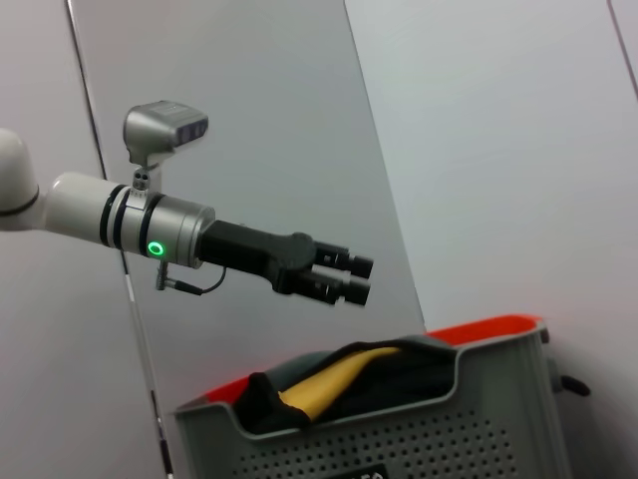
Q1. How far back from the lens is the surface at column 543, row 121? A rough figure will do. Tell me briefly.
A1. Looks like 26 inches.

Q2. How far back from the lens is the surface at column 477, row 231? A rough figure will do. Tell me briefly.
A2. Looks like 30 inches.

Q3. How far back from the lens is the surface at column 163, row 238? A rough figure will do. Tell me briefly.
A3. Looks like 21 inches.

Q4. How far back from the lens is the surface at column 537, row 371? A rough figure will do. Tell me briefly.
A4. Looks like 20 inches.

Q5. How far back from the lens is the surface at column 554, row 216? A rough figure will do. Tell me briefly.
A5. Looks like 26 inches.

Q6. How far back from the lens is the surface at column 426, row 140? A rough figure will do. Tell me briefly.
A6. Looks like 32 inches.

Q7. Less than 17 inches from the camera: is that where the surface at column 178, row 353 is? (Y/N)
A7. N

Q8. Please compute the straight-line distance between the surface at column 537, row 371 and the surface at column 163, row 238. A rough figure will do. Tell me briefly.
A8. About 14 inches, straight-line.

